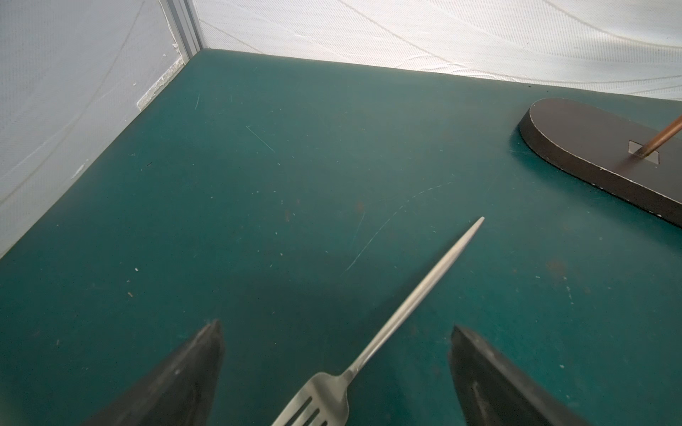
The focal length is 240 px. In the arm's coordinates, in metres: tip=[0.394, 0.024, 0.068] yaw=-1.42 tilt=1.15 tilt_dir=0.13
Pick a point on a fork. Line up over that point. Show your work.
Fork: pixel (318, 405)
Spot straight below the gripper: (333, 365)
Error right in the image ~ -0.008 m
Error up in the image ~ -0.018 m
Image right, in the arm's axes = (cos(yaw), sin(yaw)) = (cos(-1.42), sin(-1.42)) = (0.150, -0.989)
Image up, in the arm's axes = (-sin(yaw), cos(yaw)) = (0.989, 0.150)
Move = error right * image right + error up * image up = -0.008 * (0.150, -0.989) + (-0.018) * (0.989, 0.150) = (-0.019, 0.005) m
New position = tip + move = (0.394, 0.024) + (-0.019, 0.005) = (0.375, 0.029) m
Distance to move = sqrt((-0.019)**2 + 0.005**2) = 0.01965 m
Lined up to begin with (within 0.02 m)? 0.01965 < 0.02, so yes
